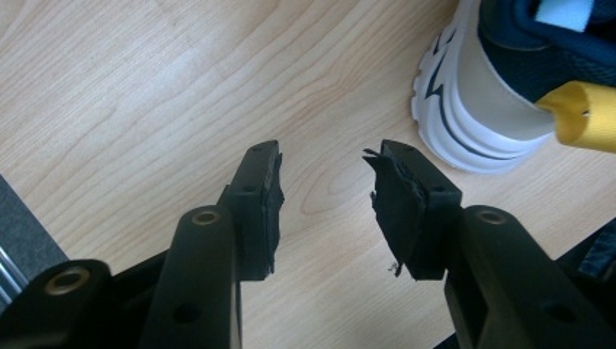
In this picture, how far from the camera is the spot at pixel 236,18?
Answer:
0.204 m
Depth reading at the spot at pixel 603,157?
Answer:
0.210 m
Q: distance between the spot at pixel 442,204 and the spot at pixel 512,245?
Answer:
0.018 m
